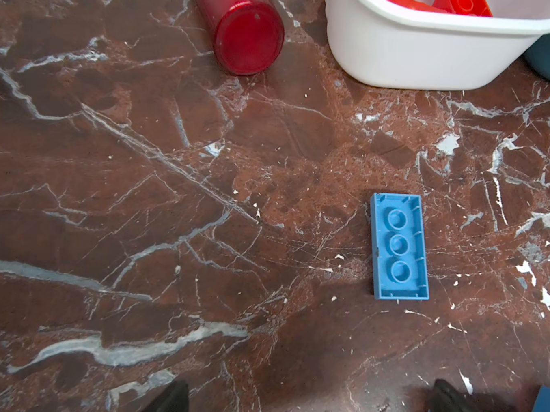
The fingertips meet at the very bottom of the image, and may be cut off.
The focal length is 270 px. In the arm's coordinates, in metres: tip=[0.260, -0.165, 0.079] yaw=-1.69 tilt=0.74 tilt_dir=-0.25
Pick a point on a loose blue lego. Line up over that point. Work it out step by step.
Loose blue lego: pixel (398, 246)
Where the gripper would land: (291, 367)
Error right in the picture ≈ 0.067 m
Error up in the picture ≈ 0.068 m
Picture right, in the arm's axes = (cos(yaw), sin(yaw)) = (cos(-1.69), sin(-1.69)) = (-0.119, -0.993)
Picture up, in the arm's axes = (-sin(yaw), cos(yaw)) = (0.993, -0.119)
Move = error right × picture right + error up × picture up = 0.067 × (-0.119, -0.993) + 0.068 × (0.993, -0.119) = (0.060, -0.075) m
Goal = tip + move = (0.260, -0.165) + (0.060, -0.075) = (0.320, -0.240) m
Distance to move = √(0.060² + (-0.075)²) = 0.096 m
Lined up to begin with (within 0.02 m)? 0.096 ≥ 0.02, so no
